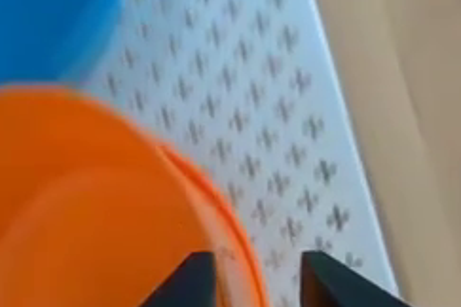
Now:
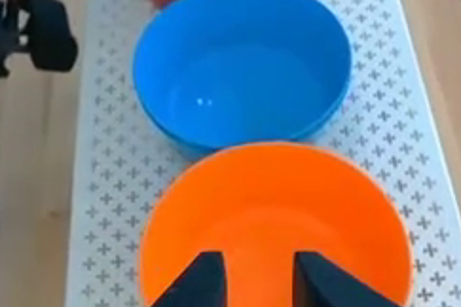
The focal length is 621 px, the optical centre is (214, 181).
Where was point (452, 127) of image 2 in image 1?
out of view
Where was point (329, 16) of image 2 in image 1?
out of view
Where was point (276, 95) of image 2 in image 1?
out of view
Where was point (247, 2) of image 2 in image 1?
out of view
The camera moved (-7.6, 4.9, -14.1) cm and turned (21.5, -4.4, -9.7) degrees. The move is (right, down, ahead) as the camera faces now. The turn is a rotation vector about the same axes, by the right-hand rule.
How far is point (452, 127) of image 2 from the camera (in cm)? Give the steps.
Match in image 1: out of view, so can't triangulate
Depth by eye ≈ 52.0 cm
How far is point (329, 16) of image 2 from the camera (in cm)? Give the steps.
Match in image 1: out of view, so can't triangulate
Depth by eye ≈ 34.7 cm
